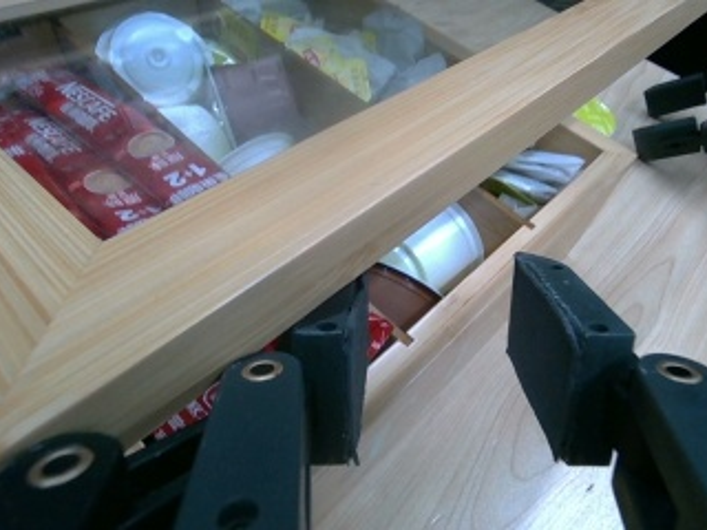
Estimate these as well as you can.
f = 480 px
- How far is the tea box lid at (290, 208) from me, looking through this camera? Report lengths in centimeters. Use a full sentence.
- From where the picture was taken, the tea box lid at (290, 208) is about 9.1 centimeters away.
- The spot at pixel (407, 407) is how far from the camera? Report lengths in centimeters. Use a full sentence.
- The estimated depth of the spot at pixel (407, 407) from the camera is 17.0 centimeters.
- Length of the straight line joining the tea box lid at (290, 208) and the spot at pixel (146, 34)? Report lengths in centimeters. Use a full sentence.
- Measured point to point, the tea box lid at (290, 208) and the spot at pixel (146, 34) are 17.2 centimeters apart.
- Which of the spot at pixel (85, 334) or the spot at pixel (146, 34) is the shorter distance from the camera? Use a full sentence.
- For the spot at pixel (85, 334) versus the spot at pixel (146, 34), closer to the camera is the spot at pixel (85, 334).
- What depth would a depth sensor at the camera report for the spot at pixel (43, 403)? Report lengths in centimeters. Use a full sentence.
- The estimated depth of the spot at pixel (43, 403) from the camera is 6.5 centimeters.
